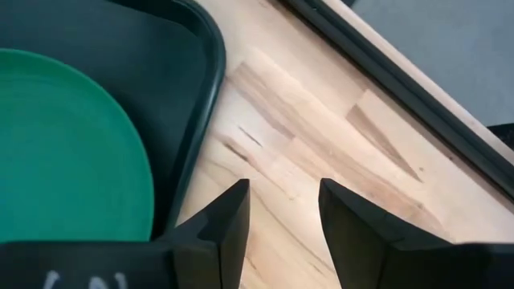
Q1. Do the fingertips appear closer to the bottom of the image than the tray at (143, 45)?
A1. Yes.

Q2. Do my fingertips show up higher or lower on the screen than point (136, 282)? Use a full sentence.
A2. The fingertips are higher in the shot.

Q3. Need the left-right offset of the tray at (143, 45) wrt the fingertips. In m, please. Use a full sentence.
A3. The lateral move that lines the hand up with the tray at (143, 45) is 0.131 m left.

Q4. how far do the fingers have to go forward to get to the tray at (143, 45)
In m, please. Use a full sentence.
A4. Moving straight along its axis, the tool tip reaches the level of the tray at (143, 45) after 0.186 m.

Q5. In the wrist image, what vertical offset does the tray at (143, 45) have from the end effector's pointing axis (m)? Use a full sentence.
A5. In end-effector coordinates, the vertical delta from the gripper's pointing axis to the tray at (143, 45) is 0.059 m up.

